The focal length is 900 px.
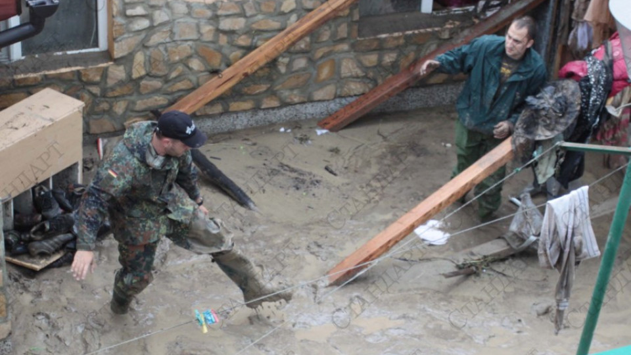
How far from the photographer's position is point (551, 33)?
30.6 ft

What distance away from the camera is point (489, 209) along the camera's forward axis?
781 cm

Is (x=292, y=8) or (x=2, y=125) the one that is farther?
(x=292, y=8)

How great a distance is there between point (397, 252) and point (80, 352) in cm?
266

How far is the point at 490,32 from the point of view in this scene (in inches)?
361

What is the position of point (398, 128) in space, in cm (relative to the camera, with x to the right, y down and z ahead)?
(85, -50, 924)

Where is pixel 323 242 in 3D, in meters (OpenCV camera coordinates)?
(0.06, 0.54, 7.43)

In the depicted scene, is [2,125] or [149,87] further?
[149,87]

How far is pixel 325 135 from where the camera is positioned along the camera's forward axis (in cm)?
901

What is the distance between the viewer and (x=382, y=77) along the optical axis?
9234mm

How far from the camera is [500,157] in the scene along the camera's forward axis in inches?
275

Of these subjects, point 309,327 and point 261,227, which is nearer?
point 309,327

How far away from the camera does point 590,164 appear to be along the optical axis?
8750 mm

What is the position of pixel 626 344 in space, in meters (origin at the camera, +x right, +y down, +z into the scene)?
(2.17, 1.16, 6.29)

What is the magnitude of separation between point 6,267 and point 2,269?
1.06m

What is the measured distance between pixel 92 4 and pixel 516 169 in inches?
155

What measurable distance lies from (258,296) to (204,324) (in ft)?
2.03

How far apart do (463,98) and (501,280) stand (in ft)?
5.05

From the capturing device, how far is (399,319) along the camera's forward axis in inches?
256

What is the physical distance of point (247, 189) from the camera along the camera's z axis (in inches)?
315

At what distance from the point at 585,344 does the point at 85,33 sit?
16.7ft
